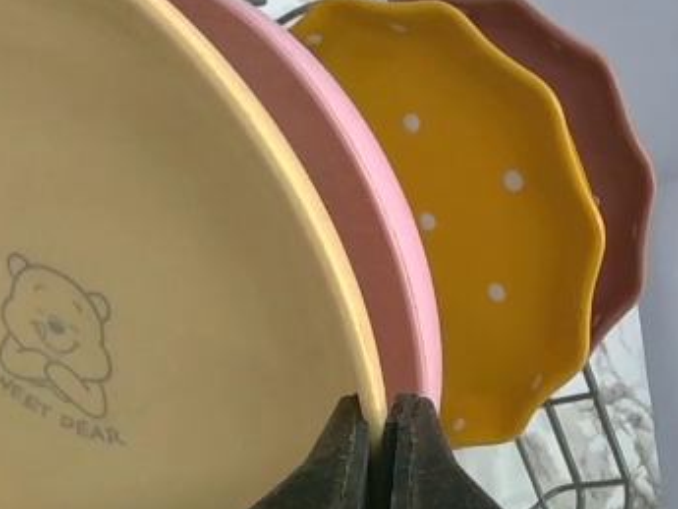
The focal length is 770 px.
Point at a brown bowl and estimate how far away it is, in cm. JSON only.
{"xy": [521, 32], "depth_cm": 32.8}
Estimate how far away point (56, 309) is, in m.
0.172
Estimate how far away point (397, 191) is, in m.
0.195
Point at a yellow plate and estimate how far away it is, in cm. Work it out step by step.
Pixel: (468, 126)
Edge pixels: (402, 4), (550, 391)
Size in the image = √((550 − 402)² + (391 − 4)²) = 414 px
Real size ≈ 16.0 cm
Depth = focal length × real size ÷ size in the image = 770 × 16.0 ÷ 414 = 29.8 cm
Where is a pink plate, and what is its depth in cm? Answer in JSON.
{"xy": [321, 122], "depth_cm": 18.4}
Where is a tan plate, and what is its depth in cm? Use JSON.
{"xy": [79, 327], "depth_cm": 17.3}
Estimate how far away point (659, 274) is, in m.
0.802
